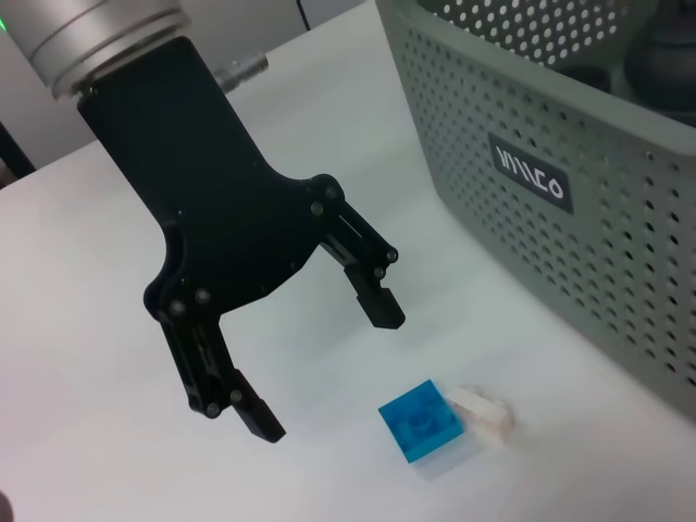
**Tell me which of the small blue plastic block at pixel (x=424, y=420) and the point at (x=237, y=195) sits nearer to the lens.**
The point at (x=237, y=195).

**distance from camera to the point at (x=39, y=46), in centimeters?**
21.2 centimeters.

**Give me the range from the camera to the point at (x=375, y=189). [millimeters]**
494 millimeters.

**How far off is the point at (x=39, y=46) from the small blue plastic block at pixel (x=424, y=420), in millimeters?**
228 millimeters.

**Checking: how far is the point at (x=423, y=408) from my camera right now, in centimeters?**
32.8 centimeters.

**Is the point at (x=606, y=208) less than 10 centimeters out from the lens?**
Nope.

